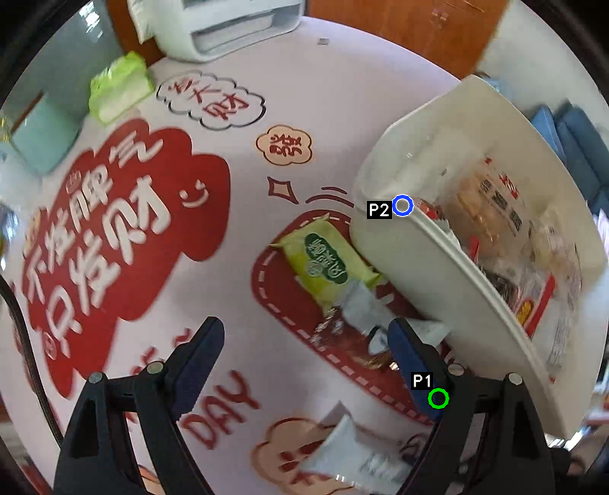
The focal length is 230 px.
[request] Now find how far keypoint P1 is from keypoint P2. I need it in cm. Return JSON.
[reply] {"answer_cm": 7.4}
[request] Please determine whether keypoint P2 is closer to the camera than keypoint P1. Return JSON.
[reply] {"answer": false}
